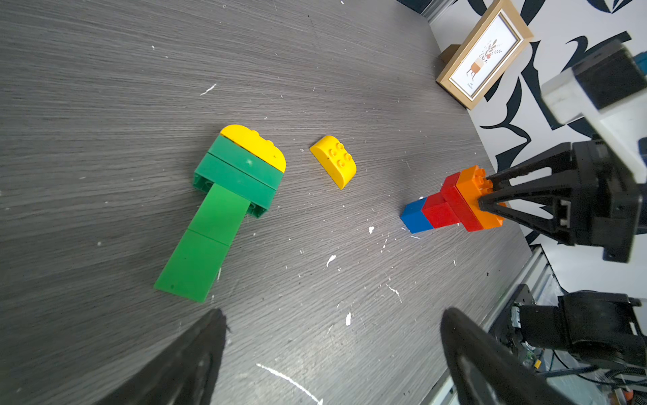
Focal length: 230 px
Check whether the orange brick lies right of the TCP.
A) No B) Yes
B) Yes
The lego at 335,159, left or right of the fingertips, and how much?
0.008 m to the right.
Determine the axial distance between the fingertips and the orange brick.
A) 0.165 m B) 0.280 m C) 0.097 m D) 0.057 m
A) 0.165 m
